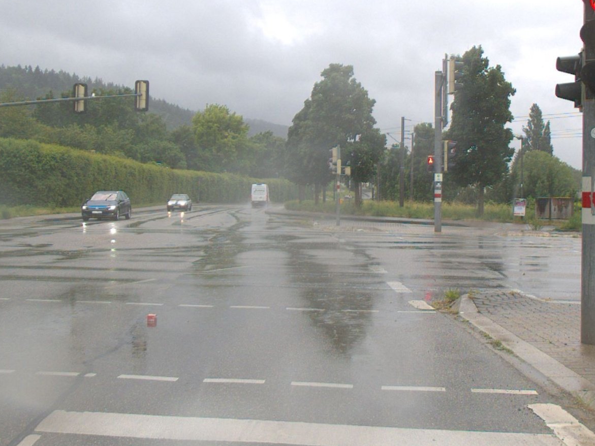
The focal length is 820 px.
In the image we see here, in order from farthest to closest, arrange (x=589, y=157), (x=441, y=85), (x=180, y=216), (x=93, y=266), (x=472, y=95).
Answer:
(x=180, y=216) → (x=472, y=95) → (x=441, y=85) → (x=93, y=266) → (x=589, y=157)

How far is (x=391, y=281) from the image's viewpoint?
13.4m

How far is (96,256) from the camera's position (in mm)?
18795

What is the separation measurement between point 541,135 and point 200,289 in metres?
6.02

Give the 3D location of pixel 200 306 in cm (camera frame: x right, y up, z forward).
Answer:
(-126, -102, 1061)

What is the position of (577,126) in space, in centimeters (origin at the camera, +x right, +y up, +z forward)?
(280, 92, 819)

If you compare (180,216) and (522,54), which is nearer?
(522,54)

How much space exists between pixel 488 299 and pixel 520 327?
161cm

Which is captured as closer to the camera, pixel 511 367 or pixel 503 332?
pixel 511 367

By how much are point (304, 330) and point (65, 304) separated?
3.52 m

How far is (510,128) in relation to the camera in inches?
1829

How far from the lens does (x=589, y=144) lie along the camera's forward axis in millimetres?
8097

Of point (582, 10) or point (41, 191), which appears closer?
point (582, 10)

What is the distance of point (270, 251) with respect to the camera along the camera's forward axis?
19804 mm

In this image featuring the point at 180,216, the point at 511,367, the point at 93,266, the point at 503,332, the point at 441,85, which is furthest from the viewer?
the point at 180,216

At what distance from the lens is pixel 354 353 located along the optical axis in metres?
7.61

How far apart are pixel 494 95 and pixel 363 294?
117ft

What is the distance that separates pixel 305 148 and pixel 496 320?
44.7m

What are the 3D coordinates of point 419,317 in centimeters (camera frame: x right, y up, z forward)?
(143, -105, 961)

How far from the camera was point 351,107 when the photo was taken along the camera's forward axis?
173 feet

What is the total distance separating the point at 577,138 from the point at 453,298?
11.9ft

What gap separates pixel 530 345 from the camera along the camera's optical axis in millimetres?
8101

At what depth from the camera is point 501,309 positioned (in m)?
10.3
